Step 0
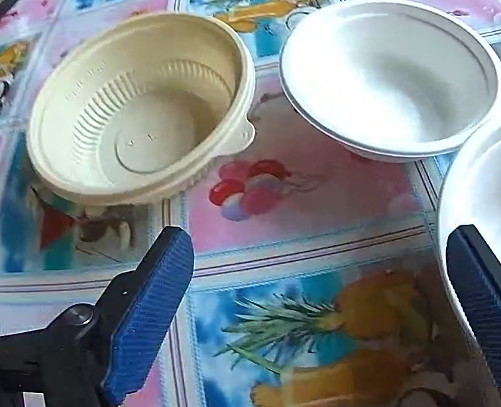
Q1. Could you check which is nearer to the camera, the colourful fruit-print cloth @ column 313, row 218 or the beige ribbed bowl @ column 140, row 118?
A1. the colourful fruit-print cloth

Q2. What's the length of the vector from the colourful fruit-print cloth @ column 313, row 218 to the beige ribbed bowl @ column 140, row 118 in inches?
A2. 5.3 inches

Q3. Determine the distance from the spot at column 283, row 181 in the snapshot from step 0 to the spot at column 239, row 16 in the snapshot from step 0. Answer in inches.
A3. 6.6 inches

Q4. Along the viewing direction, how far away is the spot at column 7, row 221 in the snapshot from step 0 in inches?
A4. 9.8 inches

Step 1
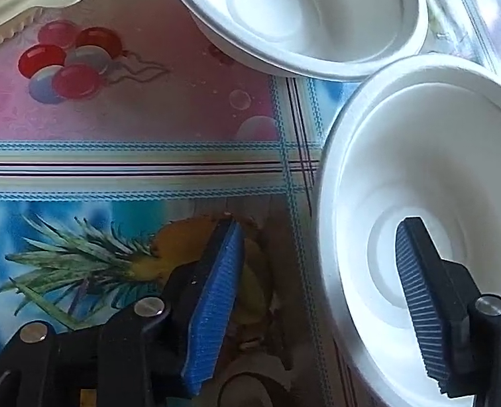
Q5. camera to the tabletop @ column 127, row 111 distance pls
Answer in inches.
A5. 6.0 inches

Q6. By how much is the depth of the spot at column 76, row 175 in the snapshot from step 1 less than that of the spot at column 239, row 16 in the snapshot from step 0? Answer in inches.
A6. 6.8 inches

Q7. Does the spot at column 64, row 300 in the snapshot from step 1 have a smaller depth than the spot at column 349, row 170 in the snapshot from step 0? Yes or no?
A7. yes

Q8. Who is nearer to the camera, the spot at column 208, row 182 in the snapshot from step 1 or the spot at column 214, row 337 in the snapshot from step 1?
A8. the spot at column 214, row 337 in the snapshot from step 1

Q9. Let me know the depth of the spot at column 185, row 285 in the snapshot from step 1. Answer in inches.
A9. 3.7 inches

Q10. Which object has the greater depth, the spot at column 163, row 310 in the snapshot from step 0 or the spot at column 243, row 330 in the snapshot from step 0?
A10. the spot at column 243, row 330 in the snapshot from step 0

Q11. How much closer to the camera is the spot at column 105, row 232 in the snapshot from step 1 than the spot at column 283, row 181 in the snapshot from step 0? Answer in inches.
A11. 3.4 inches

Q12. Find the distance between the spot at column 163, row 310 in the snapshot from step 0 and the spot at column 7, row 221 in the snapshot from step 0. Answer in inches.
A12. 8.3 inches

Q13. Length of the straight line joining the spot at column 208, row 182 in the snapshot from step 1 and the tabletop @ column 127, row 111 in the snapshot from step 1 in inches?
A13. 1.7 inches

